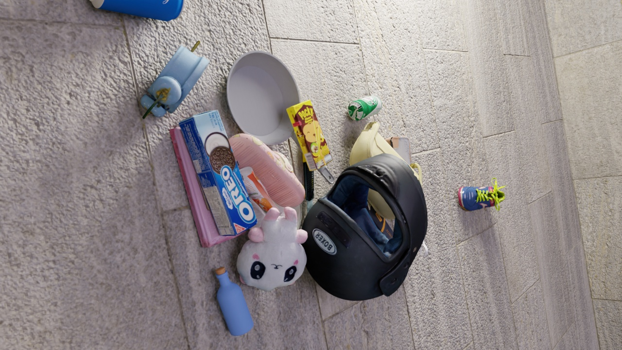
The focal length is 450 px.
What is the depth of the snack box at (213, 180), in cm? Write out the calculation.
Edges: (197, 114), (240, 234)
Real size ≈ 23.2 cm
Apparent size = √((240 − 197)² + (234 − 114)²) = 127 px
Distance from the camera = focal length × real size ÷ apparent size = 450 × 23.2 ÷ 127 = 82.2 cm
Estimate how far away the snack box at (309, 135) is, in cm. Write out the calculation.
Edges: (297, 104), (320, 167)
Real size ≈ 15.1 cm
Apparent size = √((320 − 297)² + (167 − 104)²) = 67 px
Distance from the camera = focal length × real size ÷ apparent size = 450 × 15.1 ÷ 67 = 101.4 cm
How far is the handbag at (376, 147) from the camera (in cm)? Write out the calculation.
Edges: (365, 126), (421, 185)
Real size ≈ 21.0 cm
Apparent size = √((421 − 365)² + (185 − 126)²) = 81 px
Distance from the camera = focal length × real size ÷ apparent size = 450 × 21.0 ÷ 81 = 116.7 cm
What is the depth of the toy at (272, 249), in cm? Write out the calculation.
Edges: (272, 207), (272, 290)
Real size ≈ 16.2 cm
Apparent size = 290 − 207 = 83 px
Distance from the camera = focal length × real size ÷ apparent size = 450 × 16.2 ÷ 83 = 87.8 cm
